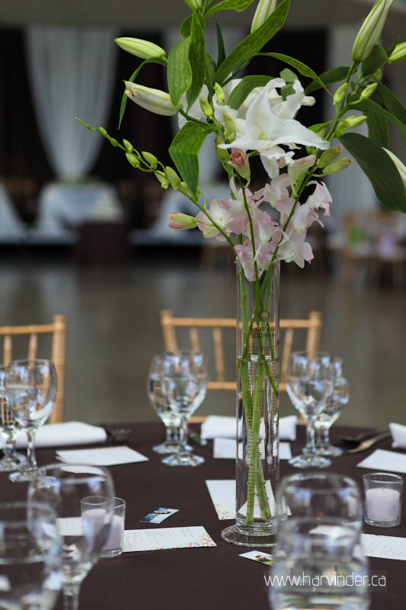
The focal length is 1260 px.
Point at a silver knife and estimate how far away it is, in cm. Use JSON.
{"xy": [369, 442], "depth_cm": 212.8}
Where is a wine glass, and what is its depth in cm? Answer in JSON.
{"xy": [30, 404], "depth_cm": 191.2}
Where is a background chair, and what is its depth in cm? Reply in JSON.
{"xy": [218, 341], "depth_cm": 281.4}
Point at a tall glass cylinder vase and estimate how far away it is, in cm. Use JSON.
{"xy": [256, 411], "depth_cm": 170.6}
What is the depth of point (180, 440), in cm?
205.9
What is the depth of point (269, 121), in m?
1.597
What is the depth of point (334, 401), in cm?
201.4
